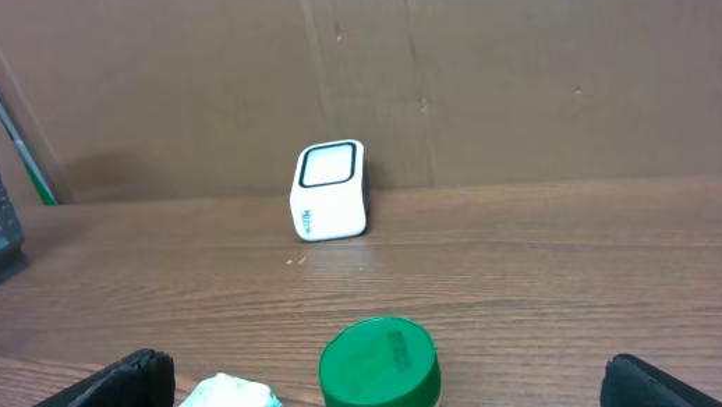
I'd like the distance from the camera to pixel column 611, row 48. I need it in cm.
49.3 cm
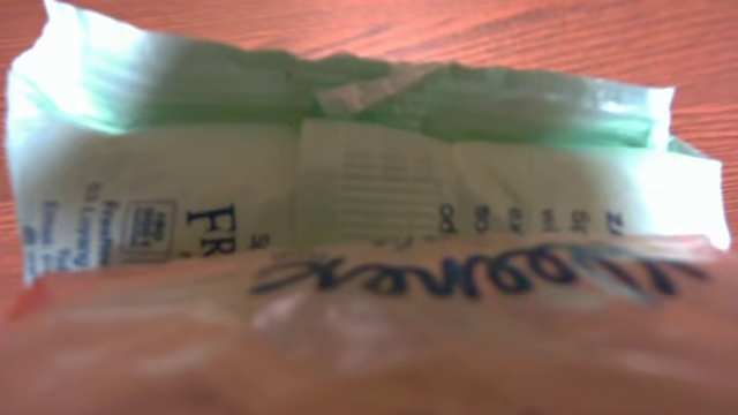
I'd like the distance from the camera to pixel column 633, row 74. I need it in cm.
38.7 cm
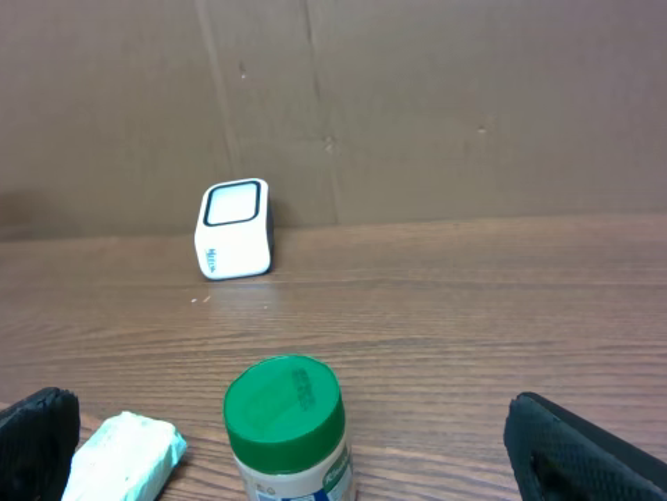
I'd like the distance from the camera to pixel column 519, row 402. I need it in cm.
9.5 cm
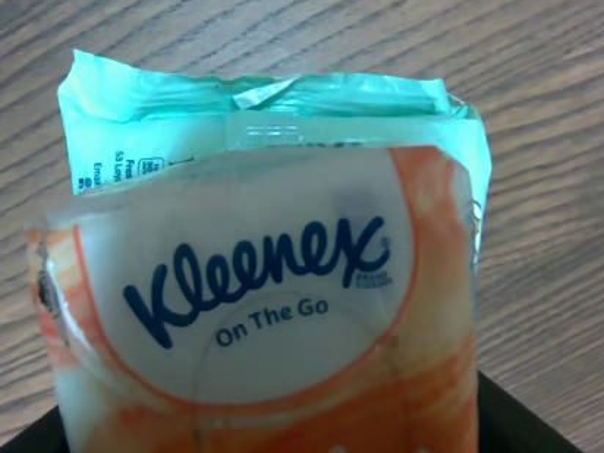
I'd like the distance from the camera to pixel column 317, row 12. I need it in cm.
18.0 cm
